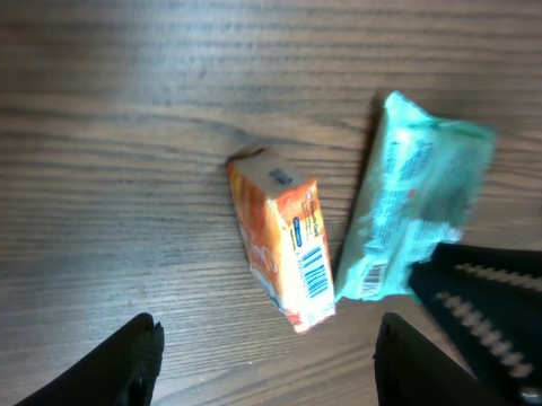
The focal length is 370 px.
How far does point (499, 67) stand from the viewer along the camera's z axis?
22.5 centimetres

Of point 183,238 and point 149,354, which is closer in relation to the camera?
point 149,354

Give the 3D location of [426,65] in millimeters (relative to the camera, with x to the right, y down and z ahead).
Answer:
(86, -76, 205)

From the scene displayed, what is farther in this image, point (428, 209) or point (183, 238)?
point (428, 209)

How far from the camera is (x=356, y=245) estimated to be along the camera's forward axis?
21.6 centimetres

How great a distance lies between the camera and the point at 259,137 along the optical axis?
0.604 feet

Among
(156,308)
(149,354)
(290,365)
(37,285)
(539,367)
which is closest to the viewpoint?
(149,354)

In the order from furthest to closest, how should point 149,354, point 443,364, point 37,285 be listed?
point 37,285 → point 149,354 → point 443,364

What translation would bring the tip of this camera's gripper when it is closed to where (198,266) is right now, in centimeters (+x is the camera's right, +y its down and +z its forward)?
(-3.7, 0.1, 10.3)

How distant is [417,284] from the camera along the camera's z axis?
0.590ft

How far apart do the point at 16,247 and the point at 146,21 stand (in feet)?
0.373

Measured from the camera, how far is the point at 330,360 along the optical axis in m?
0.269

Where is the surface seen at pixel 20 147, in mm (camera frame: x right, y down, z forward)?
(-102, -23, 147)

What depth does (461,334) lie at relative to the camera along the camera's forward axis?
16.6 cm

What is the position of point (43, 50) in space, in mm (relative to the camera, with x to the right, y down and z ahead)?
(-87, -59, 138)

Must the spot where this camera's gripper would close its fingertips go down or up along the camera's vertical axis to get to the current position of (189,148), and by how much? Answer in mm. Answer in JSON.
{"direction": "up", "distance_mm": 60}

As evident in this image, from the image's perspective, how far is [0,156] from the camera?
0.476 feet

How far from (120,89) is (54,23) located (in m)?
0.032

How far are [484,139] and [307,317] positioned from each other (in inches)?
5.63

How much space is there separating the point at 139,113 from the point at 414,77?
14.8 cm

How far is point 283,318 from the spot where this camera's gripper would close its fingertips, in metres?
0.148

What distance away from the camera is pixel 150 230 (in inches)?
7.12

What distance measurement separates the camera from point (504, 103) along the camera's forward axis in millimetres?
238

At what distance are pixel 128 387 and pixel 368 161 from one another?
174 mm

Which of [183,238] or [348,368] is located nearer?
[183,238]

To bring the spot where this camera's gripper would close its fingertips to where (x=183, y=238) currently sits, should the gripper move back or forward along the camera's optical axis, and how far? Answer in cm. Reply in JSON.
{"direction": "forward", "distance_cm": 9.4}

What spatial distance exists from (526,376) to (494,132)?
0.519 ft
